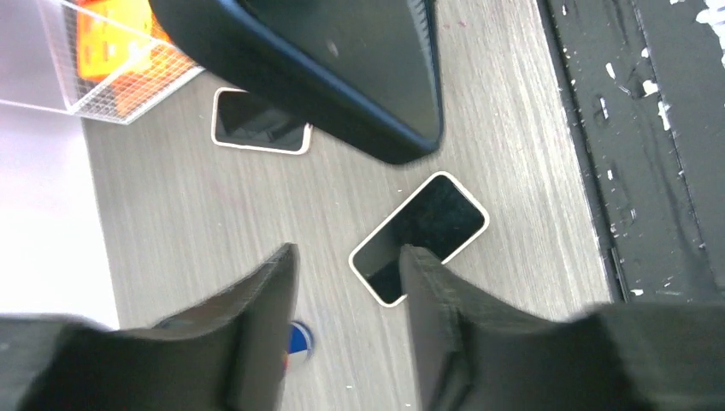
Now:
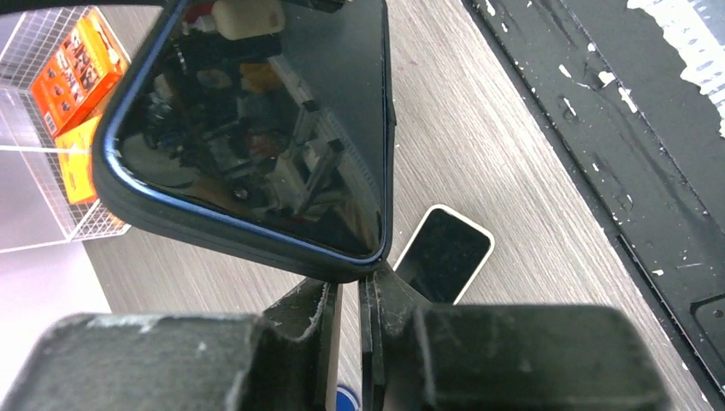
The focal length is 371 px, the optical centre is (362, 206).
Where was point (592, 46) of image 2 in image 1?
[646, 52]
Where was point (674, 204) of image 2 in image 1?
[674, 230]
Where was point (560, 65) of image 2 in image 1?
[608, 63]
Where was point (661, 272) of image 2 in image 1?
[639, 292]
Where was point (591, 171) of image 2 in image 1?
[604, 178]
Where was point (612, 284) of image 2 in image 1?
[588, 292]
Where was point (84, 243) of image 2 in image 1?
[82, 122]
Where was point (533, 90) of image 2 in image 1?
[572, 82]
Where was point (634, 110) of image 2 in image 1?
[667, 128]
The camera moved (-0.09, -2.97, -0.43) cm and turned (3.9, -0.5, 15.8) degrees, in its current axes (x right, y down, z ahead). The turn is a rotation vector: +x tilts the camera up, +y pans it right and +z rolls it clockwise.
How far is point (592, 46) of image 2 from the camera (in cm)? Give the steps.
In image 1: (646, 52)
Lens distortion: small
With the camera's turn undone = (646, 52) rotated by (-3.9, 0.5, -15.8) degrees = (594, 10)
Parallax in y = 10 − 46 = -36 px
Pixels from centre = 10 − 206 = -196 px
Depth = (focal length × move down − pixels from centre × move ahead) ÷ parallax = (371 × (-2.97) − (-196) × (-0.43)) ÷ (-36) = (-1101.87 − 84.28) ÷ (-36) = -1186.15 ÷ (-36) = 32.9 cm
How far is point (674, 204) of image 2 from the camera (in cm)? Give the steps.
In image 1: (674, 230)
Lens distortion: small
With the camera's turn undone = (674, 230) rotated by (-3.9, 0.5, -15.8) degrees = (677, 168)
Parallax in y = 168 − 204 = -36 px
Pixels from centre = 168 − 206 = -38 px
Depth = (focal length × move down − pixels from centre × move ahead) ÷ parallax = (371 × (-2.97) − (-38) × (-0.43)) ÷ (-36) = (-1101.87 − 16.34) ÷ (-36) = -1118.21 ÷ (-36) = 31.1 cm
